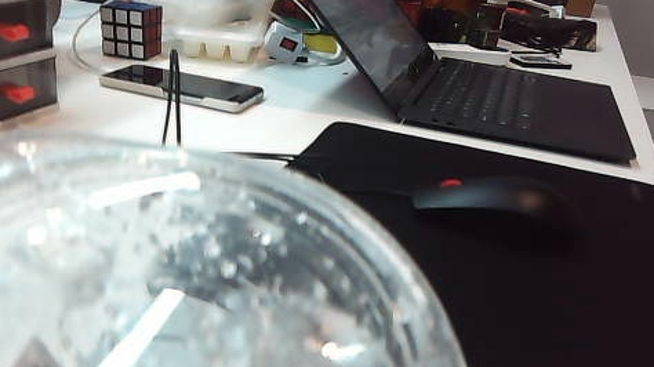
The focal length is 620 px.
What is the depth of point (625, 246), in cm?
41.1
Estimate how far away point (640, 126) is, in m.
0.673
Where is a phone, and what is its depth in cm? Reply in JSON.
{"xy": [202, 90], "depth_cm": 64.5}
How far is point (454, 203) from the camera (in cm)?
42.1
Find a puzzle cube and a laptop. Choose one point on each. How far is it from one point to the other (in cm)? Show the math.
Puzzle cube: pixel (130, 24), depth ≈ 75.0 cm
Laptop: pixel (508, 104), depth ≈ 68.4 cm
Offset in the image plane ≈ 43.9 cm
Depth offset = 75.0 − 68.4 = 6.6 cm
Total distance = √(offset in the image plane² + depth offset²) = √(43.9² + 6.6²) = 44.4 cm
